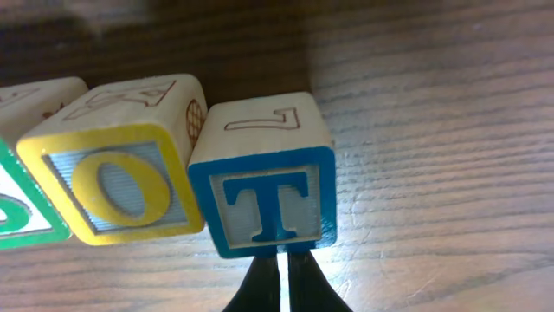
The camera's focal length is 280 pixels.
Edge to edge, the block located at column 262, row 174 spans 0.029 m.
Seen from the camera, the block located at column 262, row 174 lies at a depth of 0.057 m.
